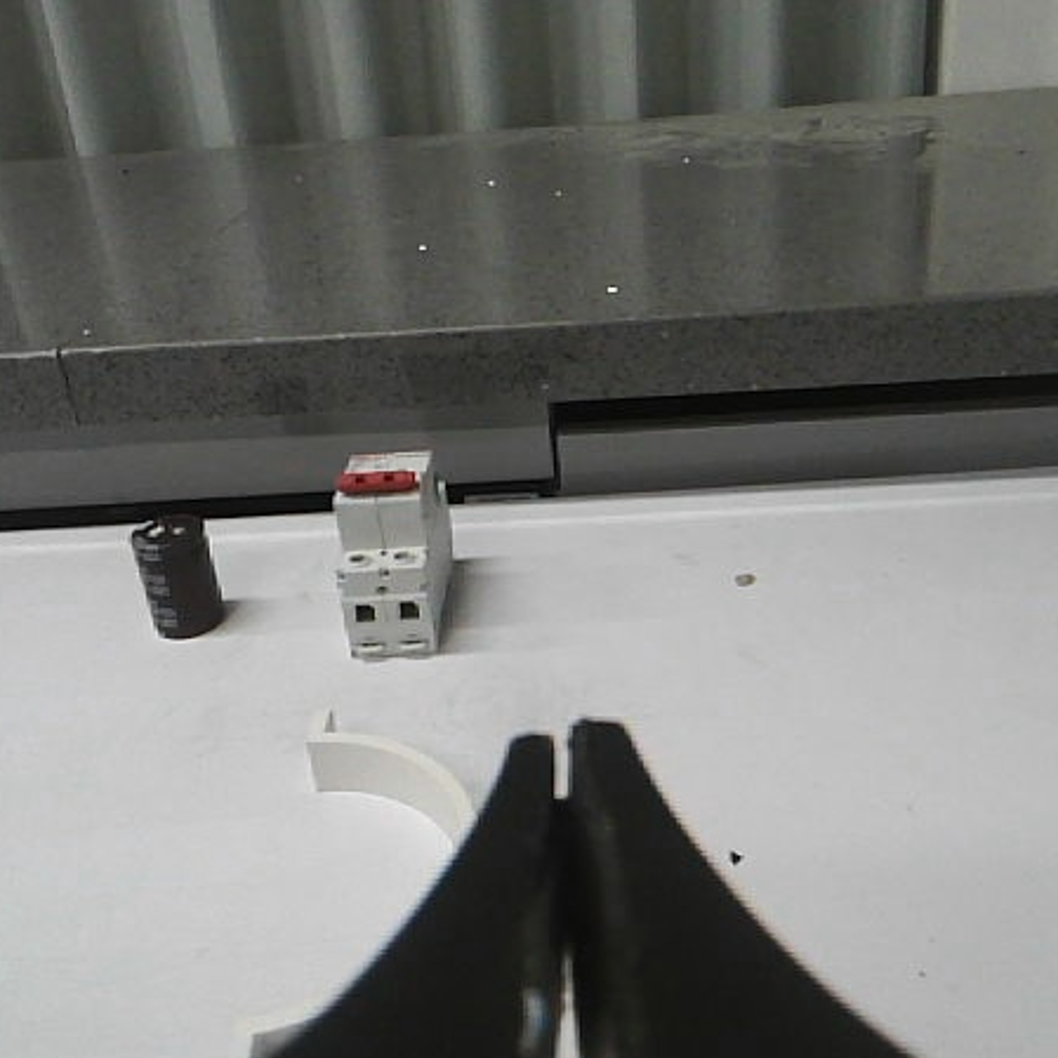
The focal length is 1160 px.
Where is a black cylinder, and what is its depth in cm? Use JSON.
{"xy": [173, 552], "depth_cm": 48.4}
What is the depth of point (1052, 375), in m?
0.57
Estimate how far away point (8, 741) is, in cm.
45.0
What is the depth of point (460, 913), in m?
0.08
